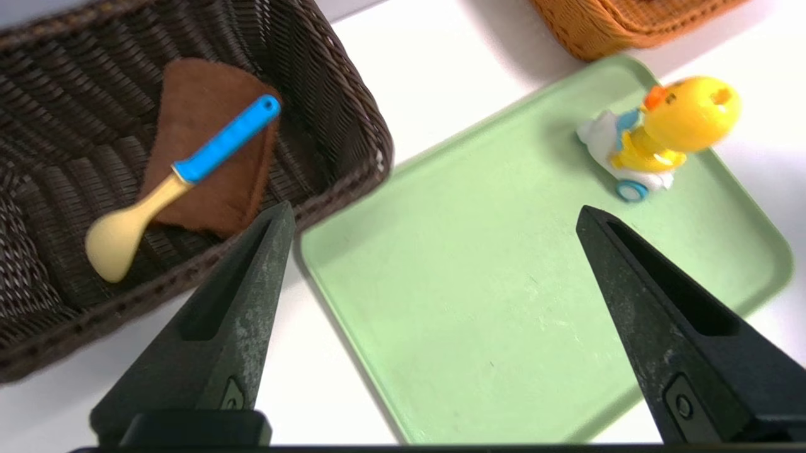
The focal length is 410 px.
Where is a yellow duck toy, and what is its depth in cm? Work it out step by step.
Location: (689, 109)
Edge pixels: (650, 92), (689, 152)
Apparent size = sqrt((689 - 650)^2 + (152 - 92)^2) = 72 px
Actual size: about 5.2 cm
Distance = focal length * actual size / apparent size = 410 * 5.2 / 72 = 29.6 cm
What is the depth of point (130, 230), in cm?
26.0
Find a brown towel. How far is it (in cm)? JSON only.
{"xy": [211, 90], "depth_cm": 28.3}
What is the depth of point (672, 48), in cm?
42.6
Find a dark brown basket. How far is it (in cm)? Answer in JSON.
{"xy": [85, 58], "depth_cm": 27.5}
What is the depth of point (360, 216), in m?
0.351
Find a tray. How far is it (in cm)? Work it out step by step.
Location: (449, 268)
Edge pixels: (452, 138), (636, 401)
Apparent size = sqrt((636 - 452)^2 + (401 - 138)^2) = 321 px
Actual size: about 27.1 cm
Distance = focal length * actual size / apparent size = 410 * 27.1 / 321 = 34.6 cm
